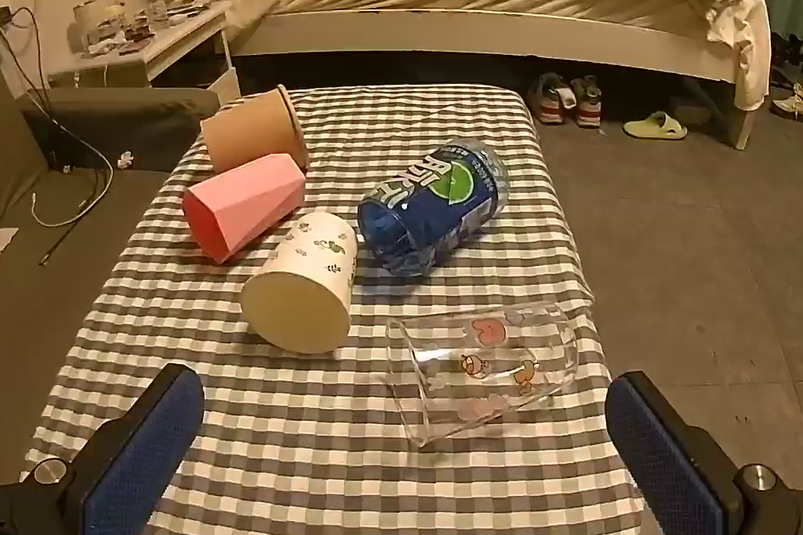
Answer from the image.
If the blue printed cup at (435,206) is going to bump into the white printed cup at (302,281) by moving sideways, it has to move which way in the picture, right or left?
left
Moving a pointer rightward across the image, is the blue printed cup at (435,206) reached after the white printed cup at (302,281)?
yes
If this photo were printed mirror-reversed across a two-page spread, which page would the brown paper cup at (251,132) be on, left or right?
right
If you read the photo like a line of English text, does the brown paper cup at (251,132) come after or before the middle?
before
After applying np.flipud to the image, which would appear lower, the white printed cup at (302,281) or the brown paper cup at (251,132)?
the brown paper cup
